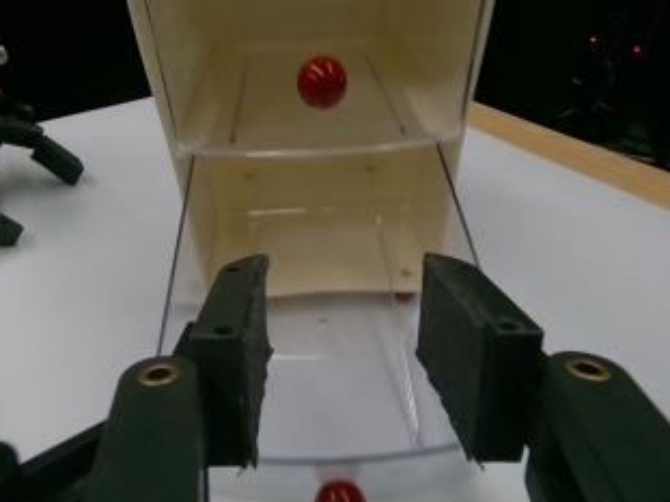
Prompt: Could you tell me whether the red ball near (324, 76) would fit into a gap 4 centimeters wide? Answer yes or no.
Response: Yes

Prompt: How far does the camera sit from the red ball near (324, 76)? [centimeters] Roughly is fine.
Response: About 16 centimeters

